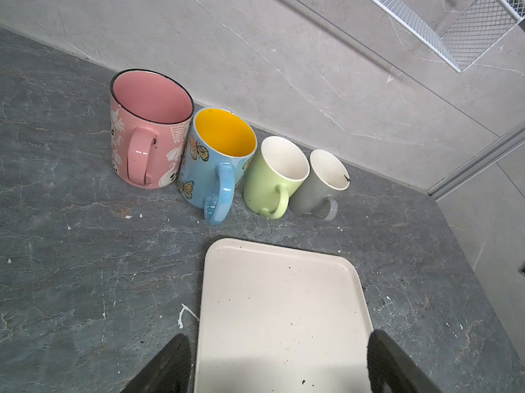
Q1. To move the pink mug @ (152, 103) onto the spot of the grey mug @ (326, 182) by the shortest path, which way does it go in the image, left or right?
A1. Right

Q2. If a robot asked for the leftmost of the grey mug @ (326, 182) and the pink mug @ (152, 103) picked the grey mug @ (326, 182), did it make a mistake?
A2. Yes

